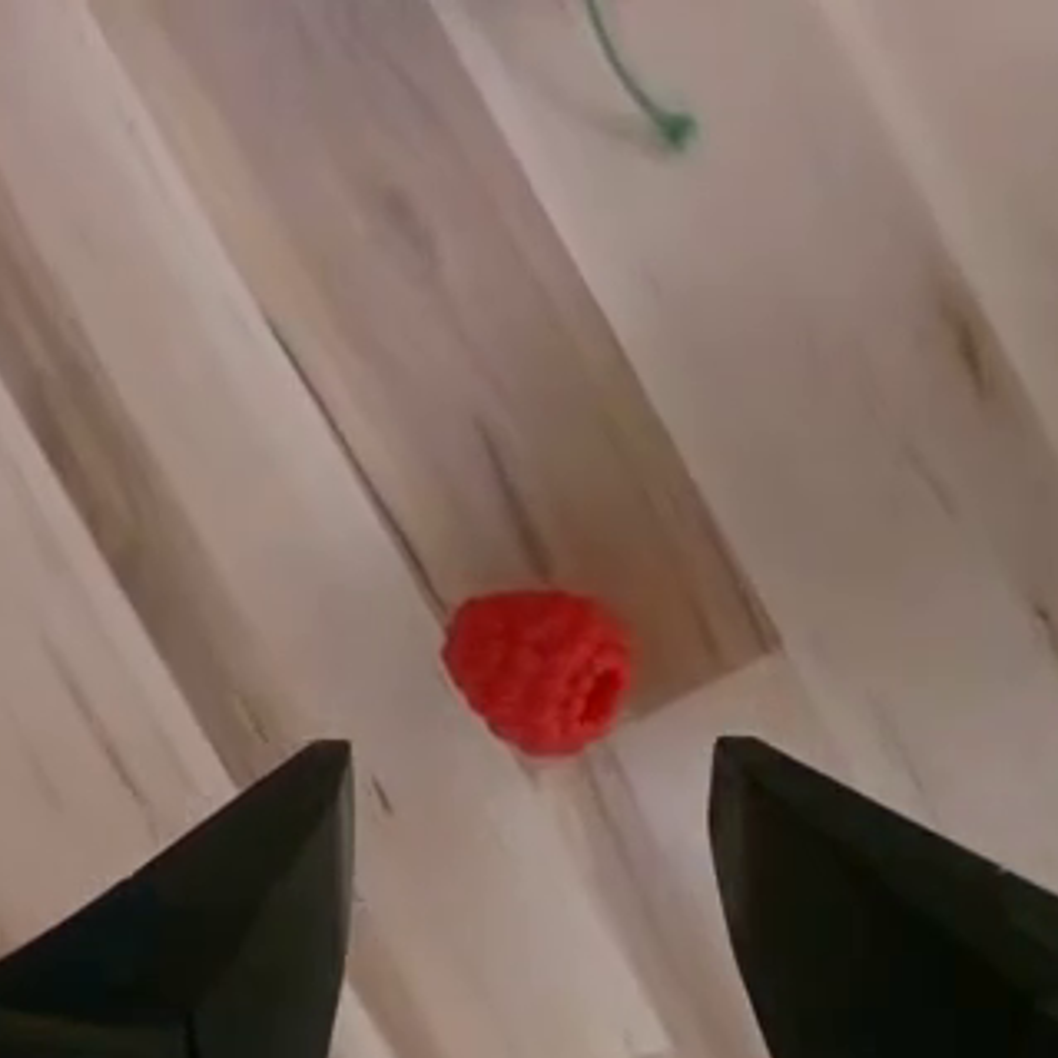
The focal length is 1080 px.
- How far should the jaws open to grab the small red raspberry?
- approx. 2.5 centimeters
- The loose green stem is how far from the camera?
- approx. 14.9 centimeters
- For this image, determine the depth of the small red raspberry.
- approx. 14.5 centimeters
